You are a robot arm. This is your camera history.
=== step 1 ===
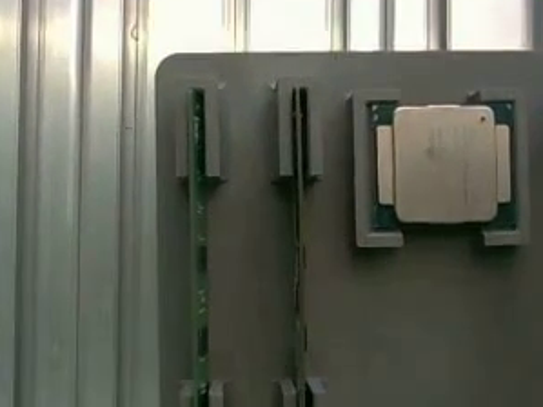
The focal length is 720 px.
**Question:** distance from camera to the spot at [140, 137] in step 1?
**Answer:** 0.276 meters

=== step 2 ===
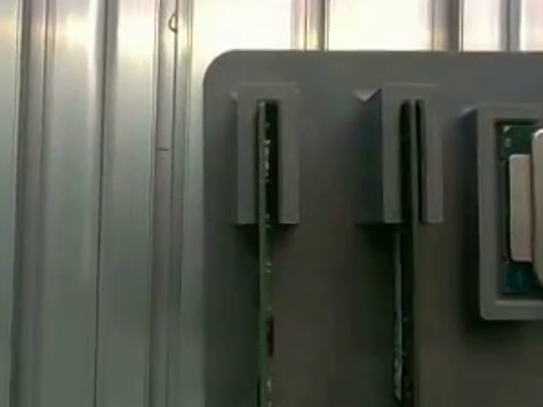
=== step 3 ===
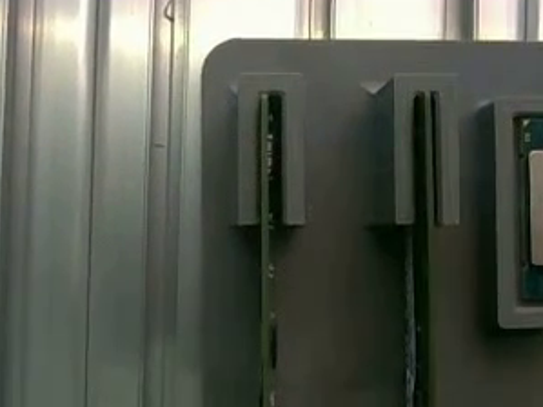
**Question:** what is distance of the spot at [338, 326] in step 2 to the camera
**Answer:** 0.200 meters

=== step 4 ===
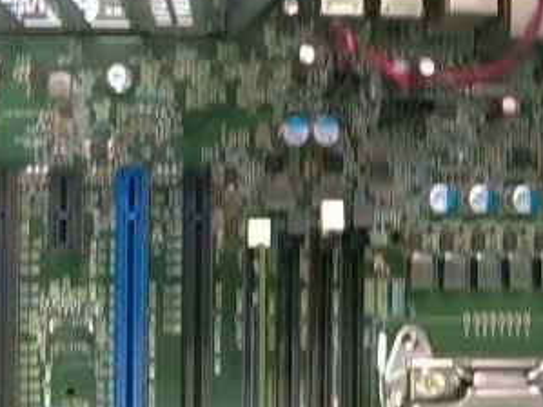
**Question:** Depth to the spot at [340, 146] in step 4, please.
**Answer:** 0.229 meters

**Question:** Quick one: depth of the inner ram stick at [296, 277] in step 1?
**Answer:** 0.267 meters

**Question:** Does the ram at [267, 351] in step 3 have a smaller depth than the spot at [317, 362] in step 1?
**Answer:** Yes

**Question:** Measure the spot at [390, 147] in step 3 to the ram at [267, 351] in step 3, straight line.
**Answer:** 0.056 meters

